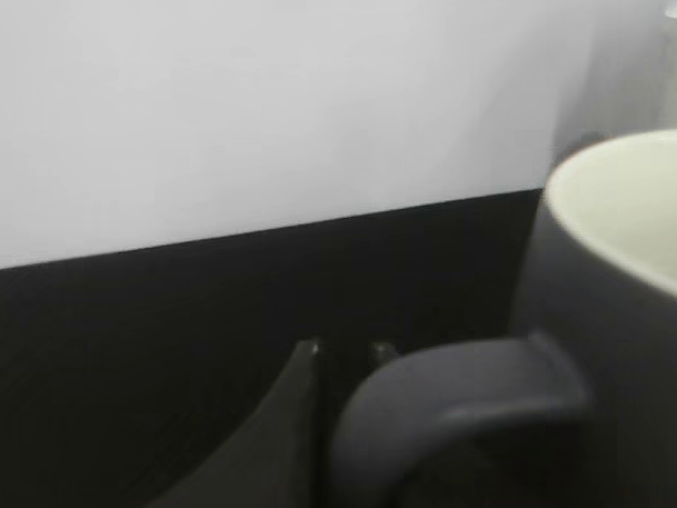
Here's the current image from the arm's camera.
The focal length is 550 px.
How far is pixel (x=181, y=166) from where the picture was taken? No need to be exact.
About 39 centimeters
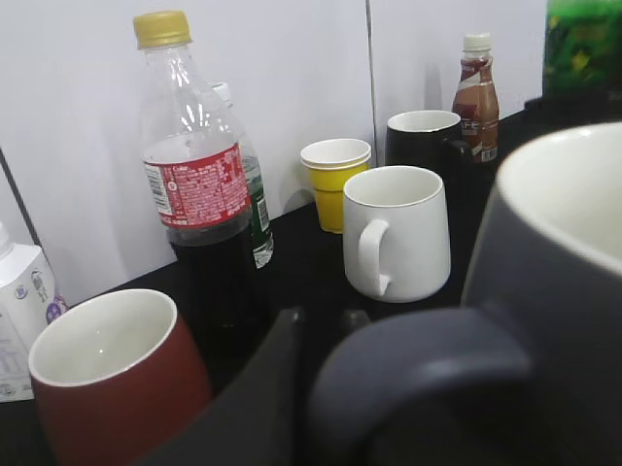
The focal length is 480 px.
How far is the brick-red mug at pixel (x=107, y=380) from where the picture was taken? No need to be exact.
About 23 centimeters
